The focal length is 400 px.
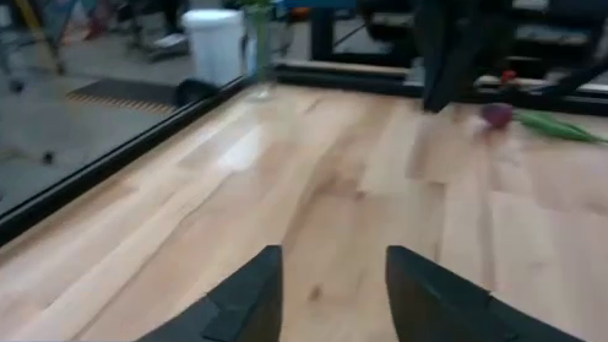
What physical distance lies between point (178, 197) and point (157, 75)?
3657mm

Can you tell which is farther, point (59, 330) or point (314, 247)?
point (314, 247)

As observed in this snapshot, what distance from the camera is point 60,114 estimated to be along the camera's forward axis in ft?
9.51

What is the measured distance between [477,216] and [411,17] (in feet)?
0.63

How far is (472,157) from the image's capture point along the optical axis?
0.49 meters

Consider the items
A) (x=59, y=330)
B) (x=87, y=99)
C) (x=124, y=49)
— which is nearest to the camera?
(x=59, y=330)

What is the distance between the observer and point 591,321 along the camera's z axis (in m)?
0.27

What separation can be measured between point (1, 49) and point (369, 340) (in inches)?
162.47

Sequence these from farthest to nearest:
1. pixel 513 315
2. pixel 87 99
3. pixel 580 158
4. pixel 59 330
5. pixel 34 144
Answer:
pixel 87 99 > pixel 34 144 > pixel 580 158 > pixel 59 330 > pixel 513 315

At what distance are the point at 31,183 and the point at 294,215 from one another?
7.191 ft

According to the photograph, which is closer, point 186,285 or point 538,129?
point 186,285

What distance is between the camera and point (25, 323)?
264 mm

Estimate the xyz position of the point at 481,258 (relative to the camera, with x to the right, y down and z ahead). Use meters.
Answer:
(0.146, 0.072, 0.324)

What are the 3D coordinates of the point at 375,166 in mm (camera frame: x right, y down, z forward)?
(84, -5, 469)

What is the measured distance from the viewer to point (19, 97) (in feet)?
10.54

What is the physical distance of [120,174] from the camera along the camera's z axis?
44.8cm

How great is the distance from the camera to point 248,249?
1.100 feet

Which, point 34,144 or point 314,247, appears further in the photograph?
point 34,144

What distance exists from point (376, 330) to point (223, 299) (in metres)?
0.21

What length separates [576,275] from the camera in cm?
30.6

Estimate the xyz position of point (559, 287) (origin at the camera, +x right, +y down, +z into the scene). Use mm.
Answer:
(193, 88, 294)

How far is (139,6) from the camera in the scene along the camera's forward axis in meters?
4.23
